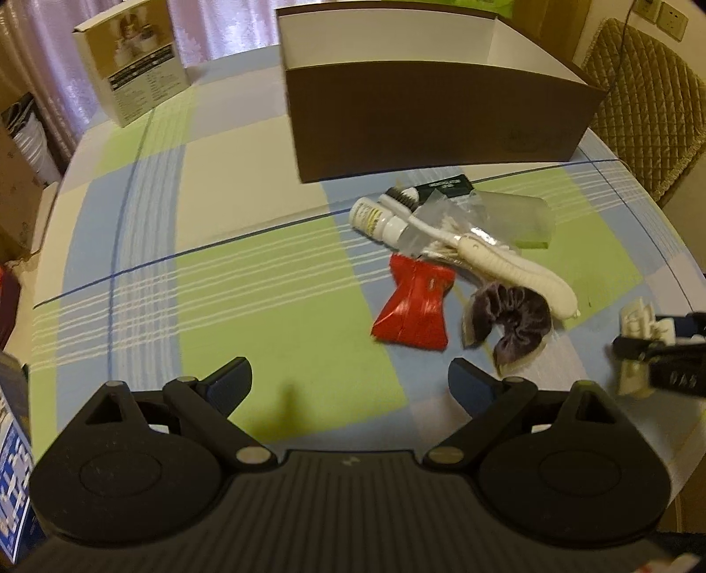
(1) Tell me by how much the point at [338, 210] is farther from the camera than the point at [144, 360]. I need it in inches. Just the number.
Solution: 2.9
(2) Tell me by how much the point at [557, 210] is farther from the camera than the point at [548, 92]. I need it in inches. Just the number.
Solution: 2.2
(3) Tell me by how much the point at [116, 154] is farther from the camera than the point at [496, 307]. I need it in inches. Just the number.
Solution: 5.3
